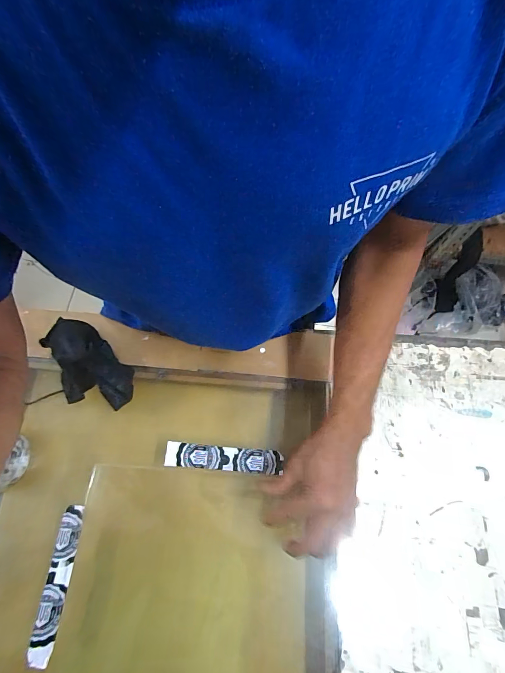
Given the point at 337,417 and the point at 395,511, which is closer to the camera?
the point at 337,417

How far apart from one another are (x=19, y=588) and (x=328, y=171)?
1.890 feet

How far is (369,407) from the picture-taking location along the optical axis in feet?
1.311

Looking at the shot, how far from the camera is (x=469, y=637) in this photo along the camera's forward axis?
407mm

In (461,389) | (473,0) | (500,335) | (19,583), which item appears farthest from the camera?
(500,335)

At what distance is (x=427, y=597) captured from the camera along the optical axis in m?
0.422

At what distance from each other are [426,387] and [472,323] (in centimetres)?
96.4

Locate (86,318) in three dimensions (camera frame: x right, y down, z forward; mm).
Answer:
(-244, -26, 507)

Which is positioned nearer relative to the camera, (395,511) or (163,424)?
(395,511)

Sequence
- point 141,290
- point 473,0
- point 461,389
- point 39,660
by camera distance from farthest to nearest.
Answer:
point 461,389 > point 39,660 > point 141,290 > point 473,0

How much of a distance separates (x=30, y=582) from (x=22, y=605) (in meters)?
0.024

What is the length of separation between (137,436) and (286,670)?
408mm

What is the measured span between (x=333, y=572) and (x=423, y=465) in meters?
0.184

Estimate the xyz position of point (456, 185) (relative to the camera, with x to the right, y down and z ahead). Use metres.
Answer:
(0.163, -0.121, 0.275)

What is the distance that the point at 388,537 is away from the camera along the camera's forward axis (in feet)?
1.458

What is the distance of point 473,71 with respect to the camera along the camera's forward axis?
0.177m

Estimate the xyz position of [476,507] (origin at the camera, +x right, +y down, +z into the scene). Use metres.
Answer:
(0.299, 0.228, 0.460)

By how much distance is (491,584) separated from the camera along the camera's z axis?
16.84 inches

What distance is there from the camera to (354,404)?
1.290 ft

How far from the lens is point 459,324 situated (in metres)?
1.320

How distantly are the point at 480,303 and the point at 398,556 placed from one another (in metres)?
1.176

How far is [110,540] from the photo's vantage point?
1.511ft

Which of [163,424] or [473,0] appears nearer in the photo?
[473,0]
